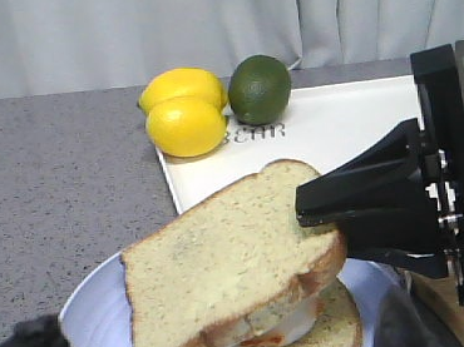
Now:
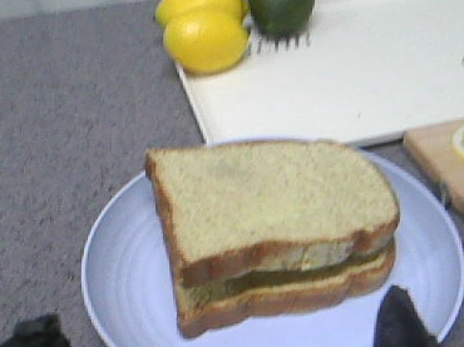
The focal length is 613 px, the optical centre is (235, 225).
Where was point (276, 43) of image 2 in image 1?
[253, 132]
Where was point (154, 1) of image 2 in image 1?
[139, 89]
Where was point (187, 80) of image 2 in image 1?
[166, 164]
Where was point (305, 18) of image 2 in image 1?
[280, 109]
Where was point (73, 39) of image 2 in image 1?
[57, 121]
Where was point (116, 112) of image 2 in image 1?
[94, 192]
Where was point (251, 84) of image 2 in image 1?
[227, 170]
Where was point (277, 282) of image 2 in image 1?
out of view
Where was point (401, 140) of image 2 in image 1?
hidden
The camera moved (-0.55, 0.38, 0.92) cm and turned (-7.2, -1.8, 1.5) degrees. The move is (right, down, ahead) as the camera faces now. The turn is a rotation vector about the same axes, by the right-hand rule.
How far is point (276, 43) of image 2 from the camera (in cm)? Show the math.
Same point in image 1: (253, 132)
Lens distortion: small
Without the rotation = (253, 132) rotated by (7.2, 1.8, -1.5) degrees = (270, 50)
Parallax in y = 50 - 43 = 7 px, too small to triangulate
Estimated depth ≈ 61.3 cm
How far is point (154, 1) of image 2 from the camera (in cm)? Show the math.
Same point in image 1: (139, 89)
Lens distortion: small
Without the rotation = (139, 89) rotated by (7.2, 1.8, -1.5) degrees = (151, 9)
Parallax in y = 9 - 1 = 8 px, too small to triangulate
Estimated depth ≈ 71.6 cm
